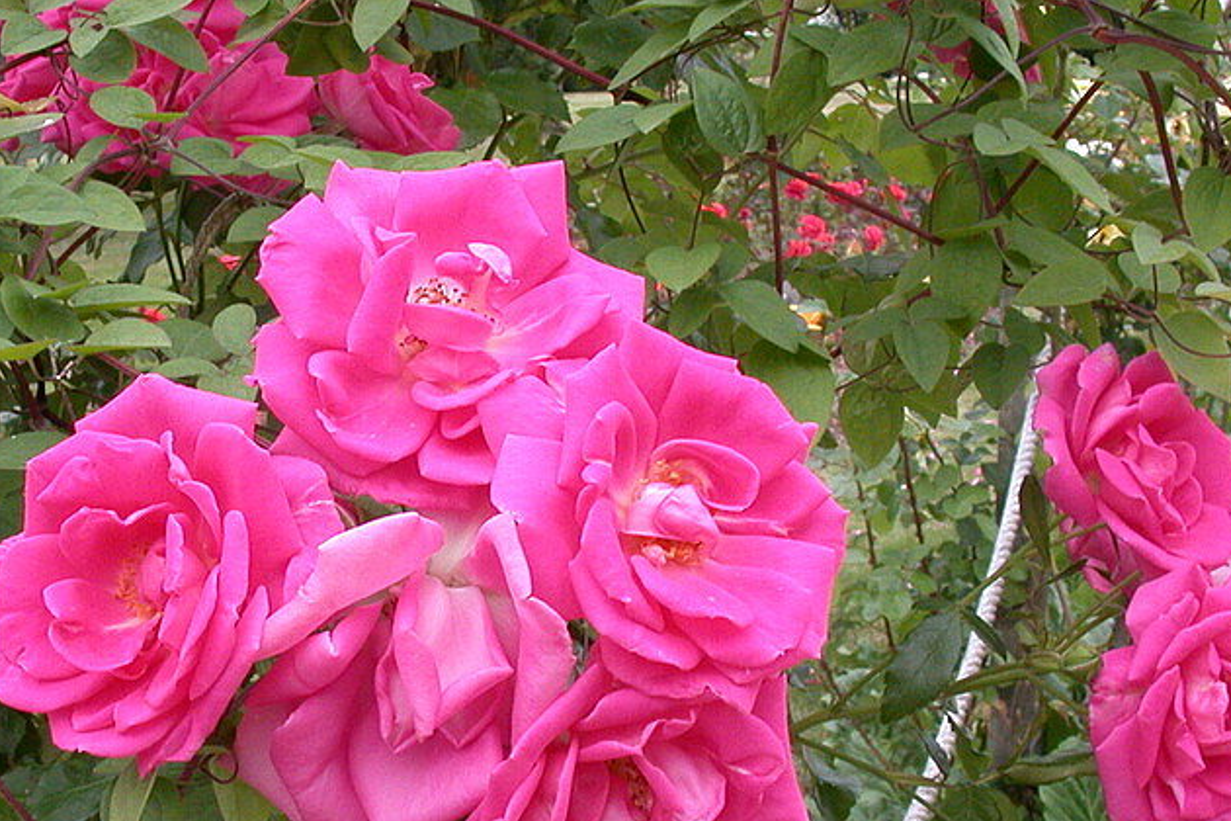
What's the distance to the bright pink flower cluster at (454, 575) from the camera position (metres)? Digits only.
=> 0.67
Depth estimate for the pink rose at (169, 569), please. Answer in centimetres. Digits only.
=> 66
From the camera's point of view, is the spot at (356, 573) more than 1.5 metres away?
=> No
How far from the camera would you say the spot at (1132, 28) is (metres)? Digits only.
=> 0.96
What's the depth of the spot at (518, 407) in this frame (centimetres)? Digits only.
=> 67
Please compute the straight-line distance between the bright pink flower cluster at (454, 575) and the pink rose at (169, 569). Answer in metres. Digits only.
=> 0.07
